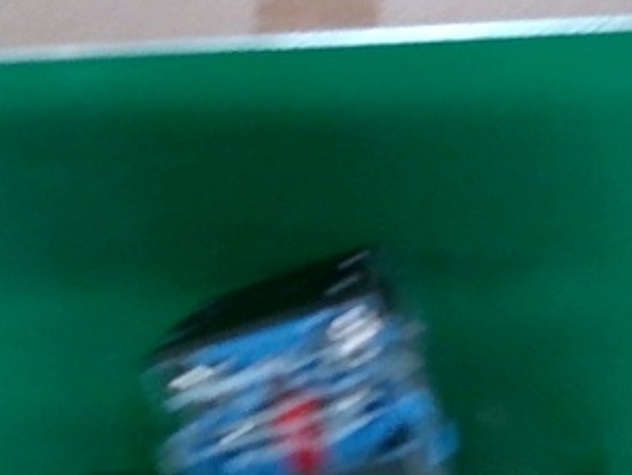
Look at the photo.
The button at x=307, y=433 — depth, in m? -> about 0.13 meters
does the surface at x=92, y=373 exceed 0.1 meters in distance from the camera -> yes
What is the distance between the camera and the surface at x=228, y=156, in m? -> about 0.14 meters
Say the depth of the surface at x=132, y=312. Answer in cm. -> about 15 centimeters
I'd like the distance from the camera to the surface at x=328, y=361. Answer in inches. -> about 5 inches
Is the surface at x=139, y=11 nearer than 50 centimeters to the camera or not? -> yes
